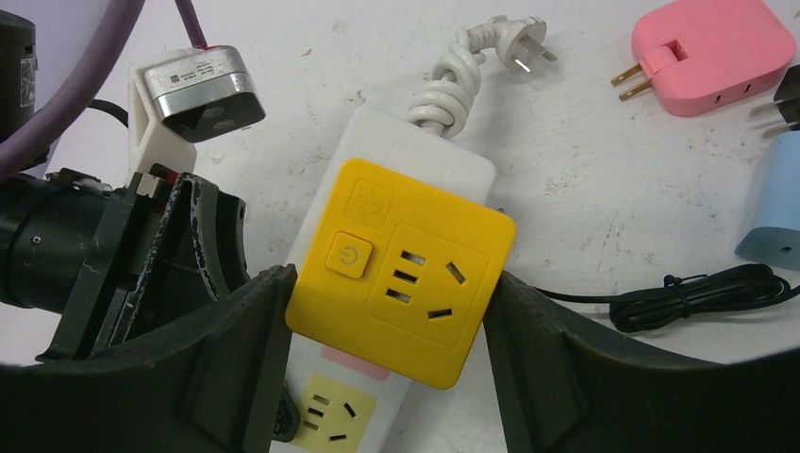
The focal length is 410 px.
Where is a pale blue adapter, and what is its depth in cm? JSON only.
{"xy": [778, 212], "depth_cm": 15.0}
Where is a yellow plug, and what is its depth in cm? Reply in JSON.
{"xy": [406, 283], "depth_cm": 12.3}
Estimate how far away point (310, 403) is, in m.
0.187
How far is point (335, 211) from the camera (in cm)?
12.4
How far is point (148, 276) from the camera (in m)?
0.162
